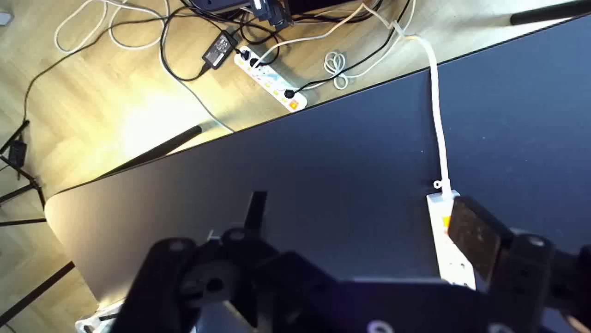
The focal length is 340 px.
<question>Give the depth of the spot at (458, 38) relative to the camera.</question>
<answer>Looks like 1.19 m.</answer>
<question>What distance is the spot at (483, 269) from the camera at?</question>
<answer>The depth is 0.13 m.</answer>
<question>What's the camera depth reading for the spot at (183, 137)?</question>
<answer>I'd estimate 1.25 m.</answer>
<question>For this image, determine the depth of the spot at (142, 51).</question>
<answer>That's 1.37 m.</answer>
<question>Can you tell how far the spot at (243, 31) is from the camera?</question>
<answer>The camera is 1.27 m from the spot at (243, 31).</answer>
<question>Please compute the straight-line distance between the spot at (183, 137) and the spot at (142, 51).</question>
<answer>Looks like 0.43 m.</answer>
